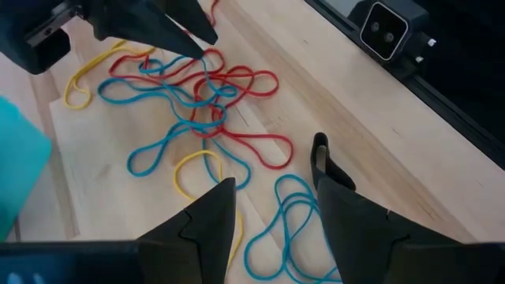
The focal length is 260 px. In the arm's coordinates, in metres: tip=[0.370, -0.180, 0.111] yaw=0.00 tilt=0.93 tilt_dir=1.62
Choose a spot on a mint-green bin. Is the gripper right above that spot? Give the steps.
Mint-green bin: at (25, 145)
Where the gripper would land: (277, 240)
Gap right in the image: about -0.209 m
Gap up in the image: about 0.072 m
Image right, in the arm's axes = (cos(yaw), sin(yaw)) = (cos(0.00), sin(0.00)) = (1.000, 0.000)
Image up, in the arm's axes = (-sin(yaw), cos(yaw)) = (0.000, 1.000)
Move = gap right * image right + gap up * image up = -0.209 * (1.000, 0.000) + 0.072 * (0.000, 1.000) = (-0.209, 0.072) m
New position = tip + move = (0.370, -0.180) + (-0.209, 0.072) = (0.161, -0.108) m
Distance to move = sqrt((-0.209)^2 + 0.072^2) = 0.221 m
Lined up (within 0.02 m)? 0.221 >= 0.02, so no
